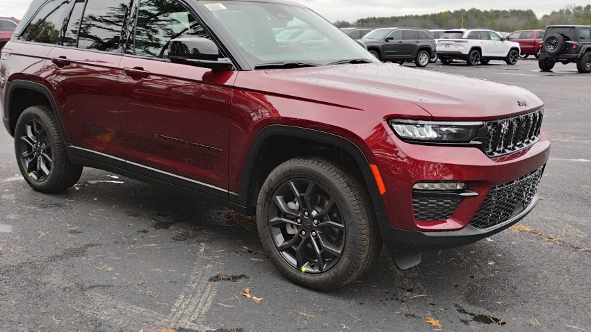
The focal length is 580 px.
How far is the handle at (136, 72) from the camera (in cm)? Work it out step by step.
Opposite edges: (124, 73), (149, 73)
Physical size ≈ 17.4 cm
Size in the image = 149 - 124 = 25 px
Distance from the camera = focal length × physical size / size in the image = 580 × 17.4 / 25 = 403.7 cm
